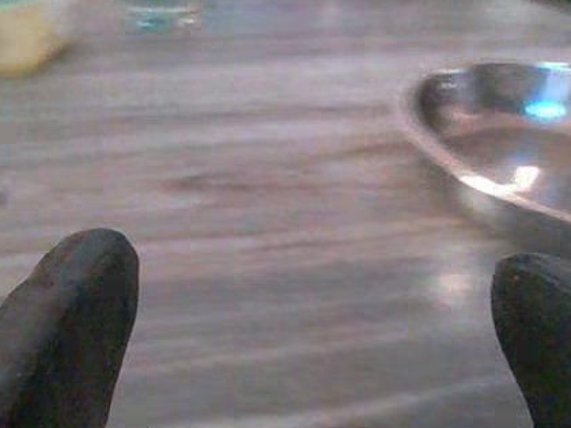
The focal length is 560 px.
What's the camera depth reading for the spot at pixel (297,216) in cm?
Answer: 20.4 centimetres.
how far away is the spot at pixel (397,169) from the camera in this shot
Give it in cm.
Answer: 23.5 centimetres.
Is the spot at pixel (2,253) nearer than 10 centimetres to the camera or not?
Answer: Nope.
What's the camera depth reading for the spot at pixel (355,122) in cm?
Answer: 26.9 centimetres.
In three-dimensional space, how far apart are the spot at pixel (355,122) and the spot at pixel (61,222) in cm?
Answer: 14.3 centimetres.
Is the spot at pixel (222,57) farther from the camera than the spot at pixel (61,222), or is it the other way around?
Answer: The spot at pixel (222,57).
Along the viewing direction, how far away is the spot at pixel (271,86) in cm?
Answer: 30.7 centimetres.
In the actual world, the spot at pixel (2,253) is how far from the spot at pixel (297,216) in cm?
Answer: 10.1 centimetres.
